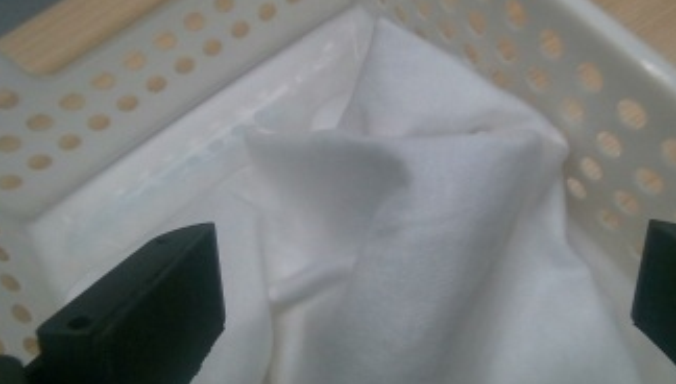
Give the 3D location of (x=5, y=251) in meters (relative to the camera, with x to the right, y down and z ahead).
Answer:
(-0.137, 0.025, 0.198)

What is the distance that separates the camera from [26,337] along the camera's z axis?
178mm

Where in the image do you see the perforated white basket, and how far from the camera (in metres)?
[656, 140], 0.110 metres

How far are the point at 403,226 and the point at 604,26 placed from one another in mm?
70

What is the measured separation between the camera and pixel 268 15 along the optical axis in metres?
0.215

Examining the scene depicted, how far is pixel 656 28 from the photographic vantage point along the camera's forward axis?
196 mm

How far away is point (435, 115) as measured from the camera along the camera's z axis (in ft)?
0.432

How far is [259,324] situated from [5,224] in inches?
5.03

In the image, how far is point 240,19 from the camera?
8.21 inches

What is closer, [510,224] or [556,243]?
[510,224]

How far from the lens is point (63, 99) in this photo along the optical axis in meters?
0.192

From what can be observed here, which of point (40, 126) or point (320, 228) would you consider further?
point (40, 126)

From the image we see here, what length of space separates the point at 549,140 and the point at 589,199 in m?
0.032

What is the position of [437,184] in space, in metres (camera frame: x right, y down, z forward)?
(0.023, -0.002, 0.103)

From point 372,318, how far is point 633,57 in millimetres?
88

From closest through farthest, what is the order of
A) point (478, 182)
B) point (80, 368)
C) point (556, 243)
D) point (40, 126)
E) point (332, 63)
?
point (80, 368) → point (478, 182) → point (556, 243) → point (40, 126) → point (332, 63)

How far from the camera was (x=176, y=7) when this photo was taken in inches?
7.50

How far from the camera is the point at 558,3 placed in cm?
11.5

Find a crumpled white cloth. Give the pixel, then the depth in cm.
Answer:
(437, 276), 10.3 cm
